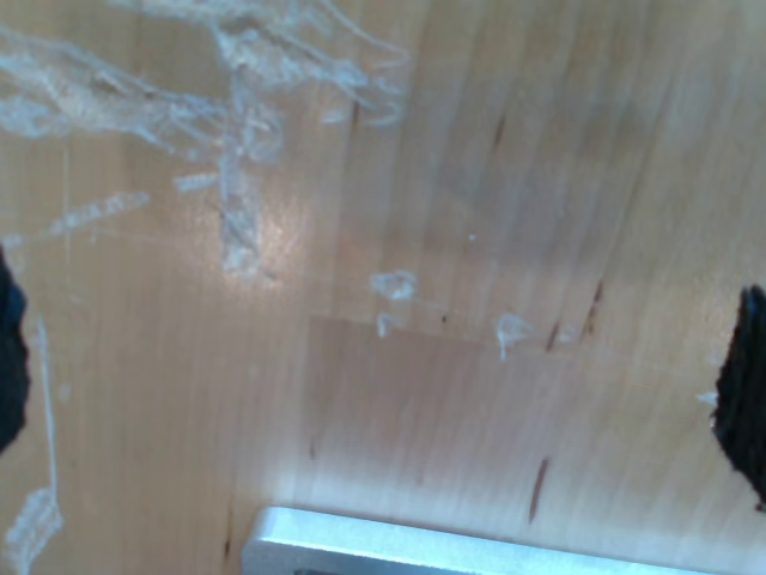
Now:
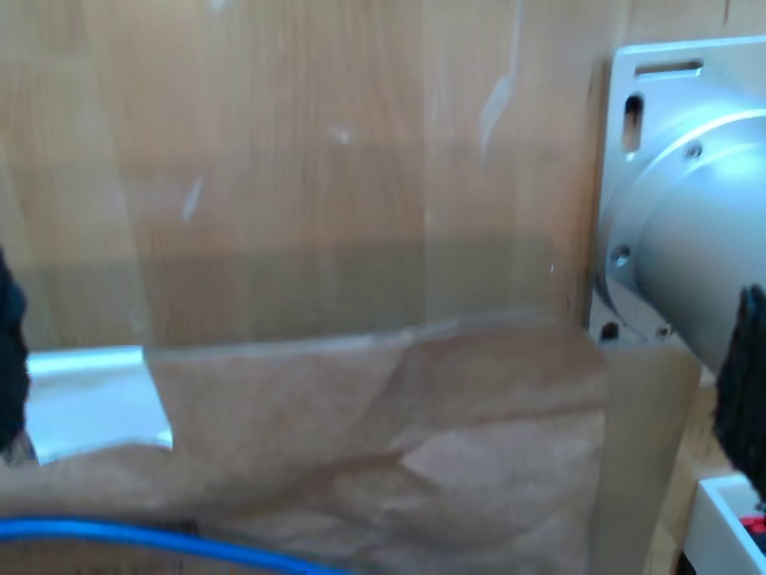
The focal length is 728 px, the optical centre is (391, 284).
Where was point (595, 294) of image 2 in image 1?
out of view
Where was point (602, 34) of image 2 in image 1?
[185, 479]
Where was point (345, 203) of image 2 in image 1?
out of view
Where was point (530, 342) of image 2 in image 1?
out of view
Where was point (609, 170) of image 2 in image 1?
out of view
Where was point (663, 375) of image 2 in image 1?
out of view
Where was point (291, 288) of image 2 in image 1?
out of view
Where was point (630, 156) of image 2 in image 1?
out of view
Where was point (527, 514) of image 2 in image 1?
out of view
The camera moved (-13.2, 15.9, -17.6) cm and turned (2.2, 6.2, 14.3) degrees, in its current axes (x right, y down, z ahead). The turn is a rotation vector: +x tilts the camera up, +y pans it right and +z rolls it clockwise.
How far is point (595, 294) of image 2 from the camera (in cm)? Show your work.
In image 1: out of view, so can't triangulate
Depth by eye ≈ 36.4 cm
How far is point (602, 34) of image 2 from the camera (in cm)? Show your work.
In image 1: (185, 479)
Lens distortion: small
Without the rotation = (185, 479) rotated by (-2.2, -6.2, -14.3) degrees = (156, 573)
Disparity in y = 573 - 34 = 539 px
Pixels from centre = 573 - 284 = 289 px
Depth = (focal length · move down - pixels from centre · move ahead) / disparity = (728 · 15.9 - 289 · (-17.6)) / 539 = (11575.2 - (-5086.4)) / 539 = 16661.6 / 539 = 30.9 cm
